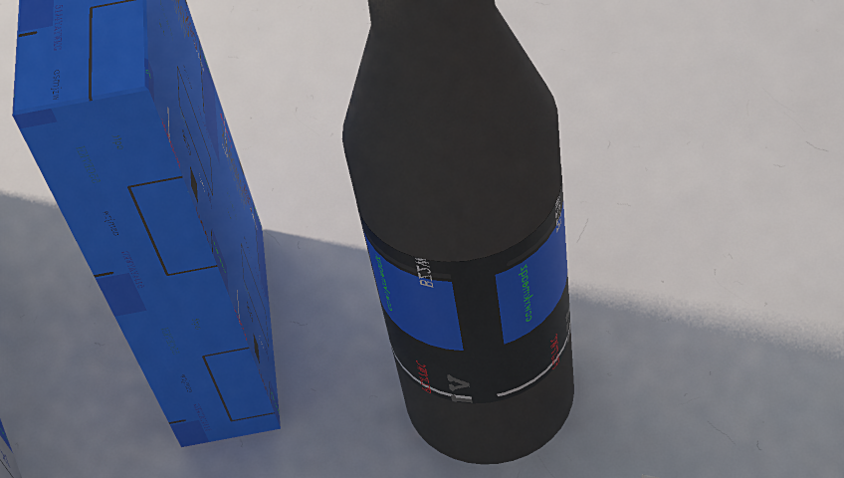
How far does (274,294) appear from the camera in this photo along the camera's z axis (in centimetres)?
52.7

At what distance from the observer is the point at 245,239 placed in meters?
0.49

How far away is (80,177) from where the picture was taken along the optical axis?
14.82 inches

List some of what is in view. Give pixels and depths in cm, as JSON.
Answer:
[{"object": "box", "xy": [153, 201], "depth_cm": 38.8}]

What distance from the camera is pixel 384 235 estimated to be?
0.39 metres

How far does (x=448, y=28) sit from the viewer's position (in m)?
0.33

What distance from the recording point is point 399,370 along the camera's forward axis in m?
0.46

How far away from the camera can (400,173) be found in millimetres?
362

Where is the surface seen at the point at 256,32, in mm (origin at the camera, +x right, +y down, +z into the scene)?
(-74, -92, 619)

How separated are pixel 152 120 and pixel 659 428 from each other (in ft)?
0.69

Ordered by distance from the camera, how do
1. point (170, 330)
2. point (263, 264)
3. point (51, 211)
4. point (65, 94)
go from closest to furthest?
point (65, 94)
point (170, 330)
point (263, 264)
point (51, 211)

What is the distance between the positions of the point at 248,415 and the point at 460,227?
145mm

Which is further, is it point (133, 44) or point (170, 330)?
point (170, 330)

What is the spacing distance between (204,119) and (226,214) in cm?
3.2

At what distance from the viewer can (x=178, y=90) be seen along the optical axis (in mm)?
403

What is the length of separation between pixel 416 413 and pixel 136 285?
10.9cm

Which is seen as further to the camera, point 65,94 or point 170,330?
point 170,330

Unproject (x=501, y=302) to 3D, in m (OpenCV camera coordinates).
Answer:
(0.023, 0.018, 0.400)
